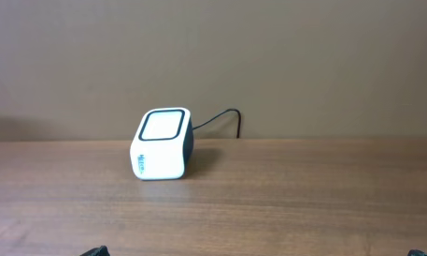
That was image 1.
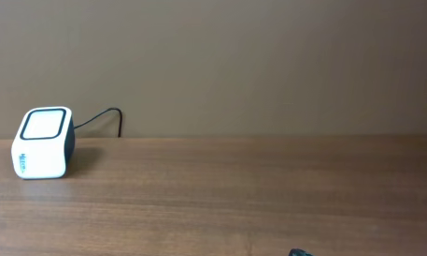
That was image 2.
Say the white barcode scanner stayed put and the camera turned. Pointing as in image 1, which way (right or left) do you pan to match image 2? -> Right.
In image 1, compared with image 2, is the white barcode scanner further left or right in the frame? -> Right.
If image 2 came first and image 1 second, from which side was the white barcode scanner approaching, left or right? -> Left.
